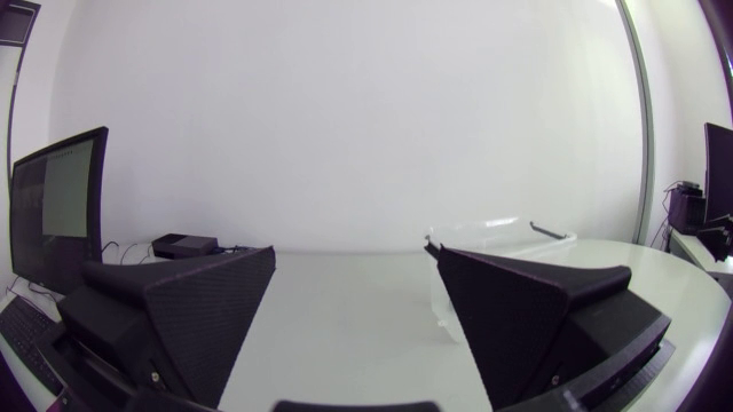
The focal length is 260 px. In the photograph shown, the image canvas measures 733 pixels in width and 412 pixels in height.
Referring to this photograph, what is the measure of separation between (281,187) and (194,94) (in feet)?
1.571

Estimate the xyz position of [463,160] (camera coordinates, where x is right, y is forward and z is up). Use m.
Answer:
(0.340, 0.770, 0.082)

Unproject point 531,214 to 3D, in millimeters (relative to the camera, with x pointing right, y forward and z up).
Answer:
(642, 787, -102)

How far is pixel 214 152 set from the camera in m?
0.790

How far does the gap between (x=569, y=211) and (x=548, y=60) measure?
1.962 feet

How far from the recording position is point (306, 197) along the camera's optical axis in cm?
80.4

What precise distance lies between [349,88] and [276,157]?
1.021 ft

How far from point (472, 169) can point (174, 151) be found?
3.454ft

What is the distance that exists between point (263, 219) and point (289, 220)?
8.9 centimetres

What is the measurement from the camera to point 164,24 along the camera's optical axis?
0.705 meters

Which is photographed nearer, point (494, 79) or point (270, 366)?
point (270, 366)

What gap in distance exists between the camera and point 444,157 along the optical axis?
771 mm

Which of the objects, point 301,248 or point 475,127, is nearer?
point 475,127

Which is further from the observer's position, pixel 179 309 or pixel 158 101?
pixel 158 101

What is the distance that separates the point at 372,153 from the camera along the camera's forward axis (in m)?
0.777

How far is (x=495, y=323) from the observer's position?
0.203 ft

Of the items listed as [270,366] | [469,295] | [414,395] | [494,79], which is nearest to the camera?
[469,295]

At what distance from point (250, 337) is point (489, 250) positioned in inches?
20.72

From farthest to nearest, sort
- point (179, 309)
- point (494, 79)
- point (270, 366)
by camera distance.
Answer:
point (494, 79) → point (270, 366) → point (179, 309)

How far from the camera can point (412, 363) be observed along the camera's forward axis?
0.338 meters

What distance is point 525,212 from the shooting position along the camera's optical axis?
78.6 centimetres

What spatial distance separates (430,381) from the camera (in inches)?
11.53

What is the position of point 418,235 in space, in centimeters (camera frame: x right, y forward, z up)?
(20.3, 81.0, -15.7)
